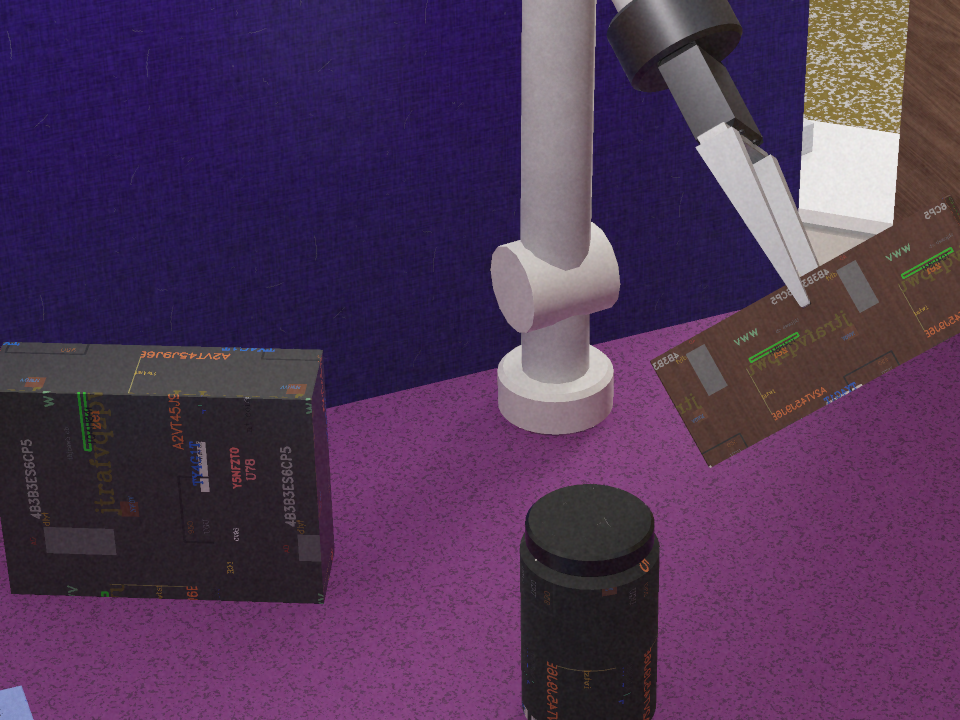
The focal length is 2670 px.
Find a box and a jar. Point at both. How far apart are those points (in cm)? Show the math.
Box: at (165, 472), depth ≈ 167.1 cm
Jar: at (589, 606), depth ≈ 153.2 cm
Difference in the image plane ≈ 26.9 cm
Depth difference = 167.1 - 153.2 = 13.9 cm
Distance = √(difference in the image plane² + depth difference²) = √(26.9² + 13.9²) = 30.3 cm
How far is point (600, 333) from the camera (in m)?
2.225
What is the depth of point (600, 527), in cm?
154.2
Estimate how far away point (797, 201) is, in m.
2.236
